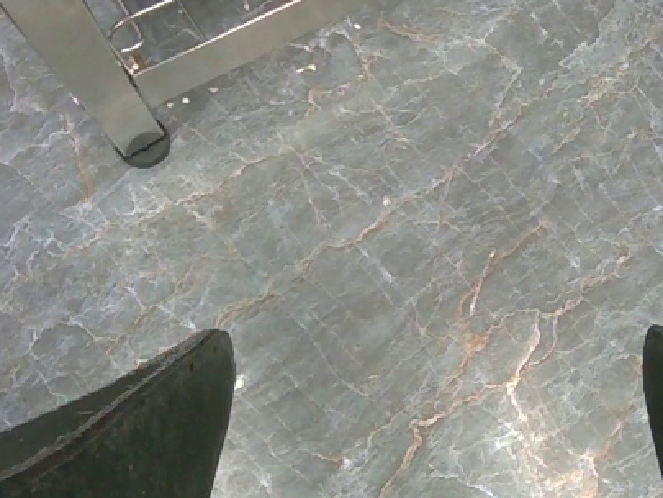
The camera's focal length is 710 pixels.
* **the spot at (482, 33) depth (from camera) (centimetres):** 35
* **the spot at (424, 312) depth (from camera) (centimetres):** 33
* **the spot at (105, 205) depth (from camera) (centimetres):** 33
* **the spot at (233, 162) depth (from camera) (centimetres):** 34
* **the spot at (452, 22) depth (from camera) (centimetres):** 35
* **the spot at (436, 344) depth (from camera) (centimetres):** 32
